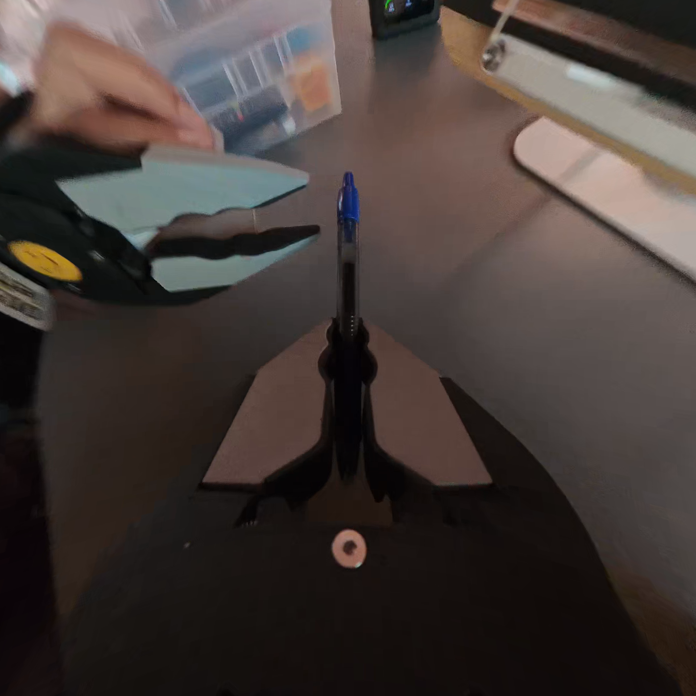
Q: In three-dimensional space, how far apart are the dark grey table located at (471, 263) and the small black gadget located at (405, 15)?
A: The actual distance between the dark grey table located at (471, 263) and the small black gadget located at (405, 15) is close to 0.315 meters.
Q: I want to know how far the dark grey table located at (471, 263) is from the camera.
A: The picture puts the dark grey table located at (471, 263) at a depth of 0.215 meters.
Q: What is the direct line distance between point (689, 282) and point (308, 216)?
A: As the crow flies, point (689, 282) to point (308, 216) is 0.272 meters.
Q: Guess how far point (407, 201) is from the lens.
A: Relative to the camera, point (407, 201) sits at a depth of 0.248 meters.
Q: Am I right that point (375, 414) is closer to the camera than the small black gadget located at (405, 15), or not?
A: Yes
